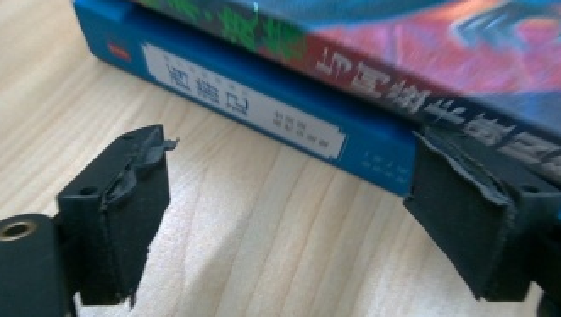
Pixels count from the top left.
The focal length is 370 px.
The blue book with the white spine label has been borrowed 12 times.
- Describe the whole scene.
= A blue book with a white label and Chinese characters on its spine lies on a pale wood-grain surface. Another book with a colourful cover and Chinese writing on its spine is next to it, at the top right. Two black gripper fingers with worn, ragged edges reach in from the left and right.
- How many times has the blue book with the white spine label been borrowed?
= It has been borrowed 12 times.
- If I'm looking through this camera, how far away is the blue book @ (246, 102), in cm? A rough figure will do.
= 14
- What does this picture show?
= It shows a robot gripper's two black fingers in front of books lying on a light wooden surface.
